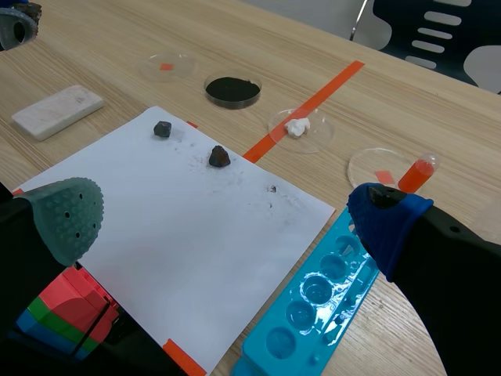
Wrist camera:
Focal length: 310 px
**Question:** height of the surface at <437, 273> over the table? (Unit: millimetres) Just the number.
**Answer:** 209

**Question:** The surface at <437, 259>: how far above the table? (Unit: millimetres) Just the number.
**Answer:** 212

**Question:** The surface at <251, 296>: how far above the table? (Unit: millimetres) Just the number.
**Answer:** 0

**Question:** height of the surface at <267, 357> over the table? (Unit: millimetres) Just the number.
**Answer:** 33

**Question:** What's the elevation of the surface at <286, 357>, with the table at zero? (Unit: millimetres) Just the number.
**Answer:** 30

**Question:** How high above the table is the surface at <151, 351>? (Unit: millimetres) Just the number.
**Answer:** 0

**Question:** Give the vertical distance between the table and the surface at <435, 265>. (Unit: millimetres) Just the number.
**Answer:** 210

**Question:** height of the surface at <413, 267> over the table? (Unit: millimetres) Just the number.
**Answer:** 202

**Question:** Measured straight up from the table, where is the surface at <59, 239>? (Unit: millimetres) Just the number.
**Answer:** 198

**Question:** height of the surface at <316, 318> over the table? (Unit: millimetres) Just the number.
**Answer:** 32

